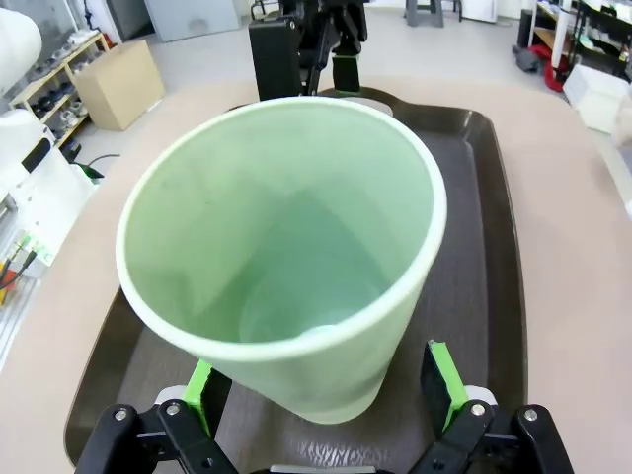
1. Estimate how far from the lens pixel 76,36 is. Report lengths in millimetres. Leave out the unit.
2083
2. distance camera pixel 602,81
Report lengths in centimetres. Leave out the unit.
140.3
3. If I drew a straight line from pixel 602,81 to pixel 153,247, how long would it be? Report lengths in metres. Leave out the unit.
2.325
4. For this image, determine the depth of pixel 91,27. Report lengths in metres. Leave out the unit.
3.226
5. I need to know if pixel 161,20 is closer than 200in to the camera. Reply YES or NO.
YES
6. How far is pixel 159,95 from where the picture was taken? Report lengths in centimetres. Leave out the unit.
235.1
